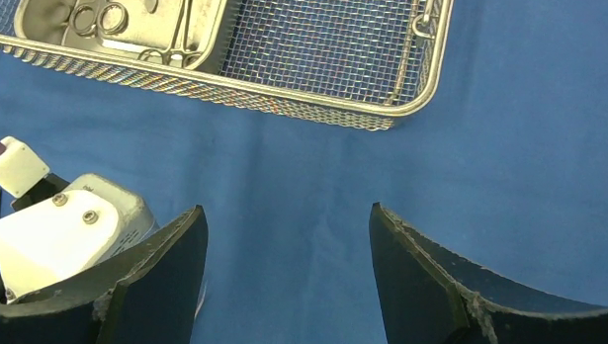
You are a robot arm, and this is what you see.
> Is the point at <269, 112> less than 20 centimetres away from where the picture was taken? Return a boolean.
False
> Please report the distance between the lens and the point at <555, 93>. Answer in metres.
I'd estimate 0.314 metres.
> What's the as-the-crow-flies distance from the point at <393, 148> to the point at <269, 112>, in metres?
roughly 0.097 metres
